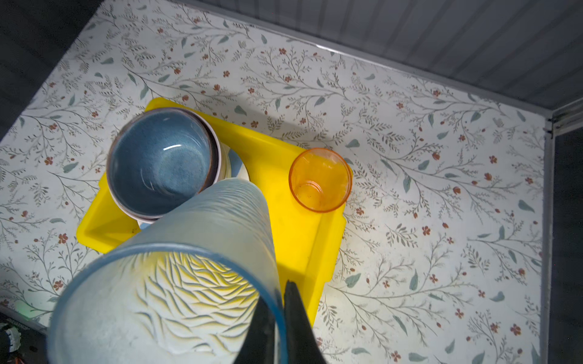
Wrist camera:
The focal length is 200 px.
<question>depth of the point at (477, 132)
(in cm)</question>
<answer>44.1 cm.</answer>
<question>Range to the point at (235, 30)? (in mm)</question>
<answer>514 mm.</answer>
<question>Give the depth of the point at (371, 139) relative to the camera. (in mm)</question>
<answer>439 mm.</answer>
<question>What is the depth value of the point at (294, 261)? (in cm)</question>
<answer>37.5 cm.</answer>
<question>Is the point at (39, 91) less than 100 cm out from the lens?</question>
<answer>Yes.</answer>
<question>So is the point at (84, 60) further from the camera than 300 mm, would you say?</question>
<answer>Yes.</answer>
